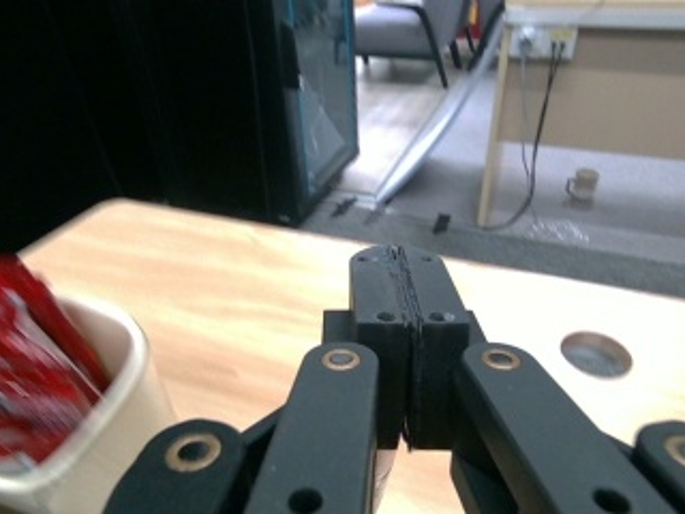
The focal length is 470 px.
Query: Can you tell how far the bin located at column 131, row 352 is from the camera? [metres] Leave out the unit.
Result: 0.18
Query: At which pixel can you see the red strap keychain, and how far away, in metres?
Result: not in frame
